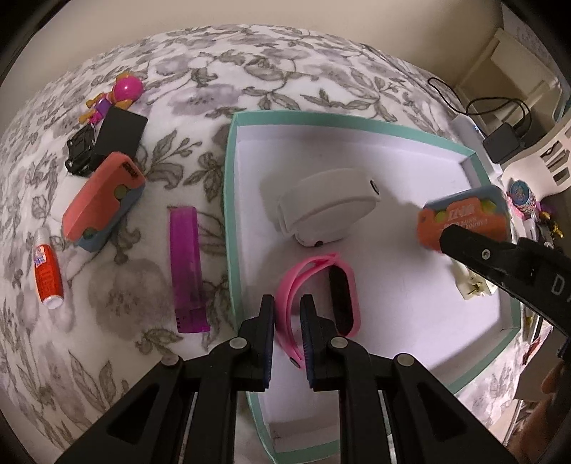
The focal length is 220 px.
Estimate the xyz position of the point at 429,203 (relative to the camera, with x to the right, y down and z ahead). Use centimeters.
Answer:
(10.5, -3.0, 13.3)

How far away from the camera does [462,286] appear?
15.1 cm

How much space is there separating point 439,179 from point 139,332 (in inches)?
12.05

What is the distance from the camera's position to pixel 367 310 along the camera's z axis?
0.139 m

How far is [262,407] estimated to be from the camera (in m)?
0.113

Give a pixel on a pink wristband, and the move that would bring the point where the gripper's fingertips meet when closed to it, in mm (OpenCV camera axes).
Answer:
[311,266], offset (16, -22, 2)

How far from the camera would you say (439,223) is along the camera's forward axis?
11.9 centimetres

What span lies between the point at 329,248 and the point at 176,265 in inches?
3.98

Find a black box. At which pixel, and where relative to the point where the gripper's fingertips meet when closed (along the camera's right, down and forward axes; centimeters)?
[120, 132], offset (-13.0, -12.4, -1.1)

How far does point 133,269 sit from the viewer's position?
12.6 cm

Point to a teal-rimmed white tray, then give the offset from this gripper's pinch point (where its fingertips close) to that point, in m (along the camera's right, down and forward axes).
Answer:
[230, 214], offset (-0.030, -0.052, -0.012)

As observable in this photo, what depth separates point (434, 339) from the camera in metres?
0.140

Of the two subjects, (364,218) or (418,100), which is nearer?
(364,218)

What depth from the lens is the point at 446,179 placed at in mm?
193

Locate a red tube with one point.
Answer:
(46, 275)

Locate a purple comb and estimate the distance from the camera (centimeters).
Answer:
(187, 271), 12.5 centimeters

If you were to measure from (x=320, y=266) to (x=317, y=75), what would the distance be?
0.786 ft

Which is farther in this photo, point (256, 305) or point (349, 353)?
point (256, 305)

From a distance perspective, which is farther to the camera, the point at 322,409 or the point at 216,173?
the point at 216,173

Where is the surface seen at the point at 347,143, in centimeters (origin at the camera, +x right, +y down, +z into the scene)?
(5.7, -9.3, 17.8)

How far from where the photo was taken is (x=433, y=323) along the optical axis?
14.3cm

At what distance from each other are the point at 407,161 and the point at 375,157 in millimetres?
42

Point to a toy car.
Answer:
(80, 154)
